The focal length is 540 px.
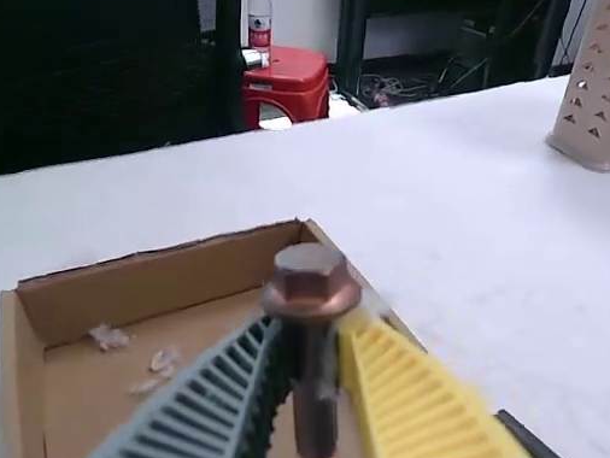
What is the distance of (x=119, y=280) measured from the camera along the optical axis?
328 mm

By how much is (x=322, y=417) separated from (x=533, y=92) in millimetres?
673

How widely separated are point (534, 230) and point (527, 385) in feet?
0.54

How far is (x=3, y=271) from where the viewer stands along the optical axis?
1.267 feet

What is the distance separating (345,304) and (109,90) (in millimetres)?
756

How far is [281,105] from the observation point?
1.68 metres

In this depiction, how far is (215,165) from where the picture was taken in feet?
1.67

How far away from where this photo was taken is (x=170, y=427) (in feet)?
0.31

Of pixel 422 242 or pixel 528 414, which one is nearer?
pixel 528 414

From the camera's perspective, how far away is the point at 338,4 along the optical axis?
2245 millimetres

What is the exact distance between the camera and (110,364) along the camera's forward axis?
0.32 m

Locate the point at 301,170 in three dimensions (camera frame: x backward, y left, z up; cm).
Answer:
(-50.4, 0.3, 5.4)

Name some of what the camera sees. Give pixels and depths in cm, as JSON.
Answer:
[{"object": "bolt", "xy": [314, 370], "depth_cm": 12.2}]

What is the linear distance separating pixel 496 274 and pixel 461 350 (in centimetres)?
8.1

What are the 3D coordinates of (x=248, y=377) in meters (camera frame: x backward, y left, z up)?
(-0.106, 0.011, -0.028)

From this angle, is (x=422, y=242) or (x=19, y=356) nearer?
(x=19, y=356)

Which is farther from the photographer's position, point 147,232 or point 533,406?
point 147,232

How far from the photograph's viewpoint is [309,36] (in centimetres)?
226.1
